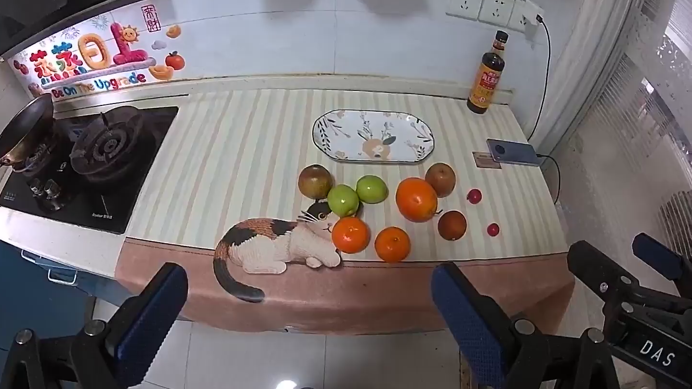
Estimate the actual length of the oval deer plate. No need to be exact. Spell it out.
twenty-eight centimetres
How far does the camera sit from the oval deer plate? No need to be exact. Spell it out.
sixty-seven centimetres
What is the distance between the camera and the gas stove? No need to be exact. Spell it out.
sixty-three centimetres
